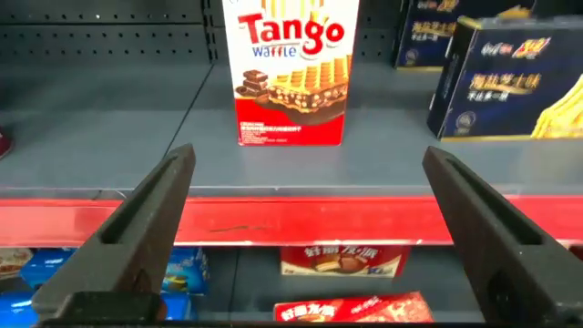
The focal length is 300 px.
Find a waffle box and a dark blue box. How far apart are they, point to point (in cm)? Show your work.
Waffle box: at (291, 73), depth ≈ 26.5 cm
Dark blue box: at (501, 82), depth ≈ 27.4 cm
Gap across the image ≈ 19.4 cm
Depth gap = 27.4 − 26.5 = 0.9 cm
Straight-line distance = √(gap across the image² + depth gap²) = √(19.4² + 0.9²) = 19.4 cm
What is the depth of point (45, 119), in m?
0.337
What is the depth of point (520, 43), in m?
0.253
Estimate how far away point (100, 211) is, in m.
0.249
